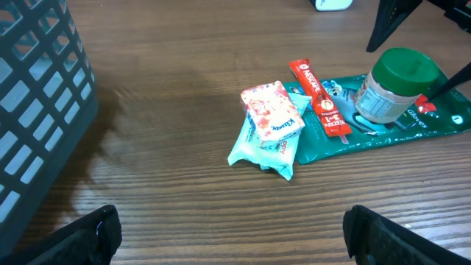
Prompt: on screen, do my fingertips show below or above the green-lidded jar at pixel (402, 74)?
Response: below

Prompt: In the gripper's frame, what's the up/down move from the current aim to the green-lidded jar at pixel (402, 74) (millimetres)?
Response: up: 11 millimetres

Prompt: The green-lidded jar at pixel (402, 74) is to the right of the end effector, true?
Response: yes

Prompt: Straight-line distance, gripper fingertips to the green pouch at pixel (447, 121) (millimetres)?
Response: 401 millimetres

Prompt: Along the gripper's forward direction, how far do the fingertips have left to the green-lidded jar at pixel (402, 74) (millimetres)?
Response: 209 millimetres

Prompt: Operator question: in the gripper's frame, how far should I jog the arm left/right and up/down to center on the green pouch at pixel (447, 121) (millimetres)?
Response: right: 309 millimetres / down: 66 millimetres

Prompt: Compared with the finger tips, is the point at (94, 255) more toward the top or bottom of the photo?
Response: bottom

